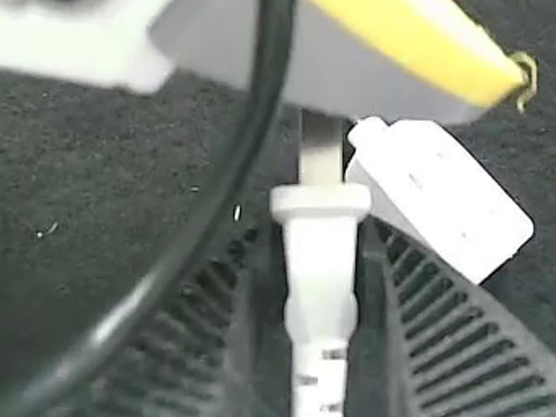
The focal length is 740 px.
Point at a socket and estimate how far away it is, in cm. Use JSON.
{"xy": [444, 196], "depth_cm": 20.0}
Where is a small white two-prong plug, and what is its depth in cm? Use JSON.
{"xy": [318, 316], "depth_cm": 12.0}
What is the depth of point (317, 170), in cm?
12.5
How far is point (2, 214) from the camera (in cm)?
18.7
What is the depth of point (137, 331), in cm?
9.7
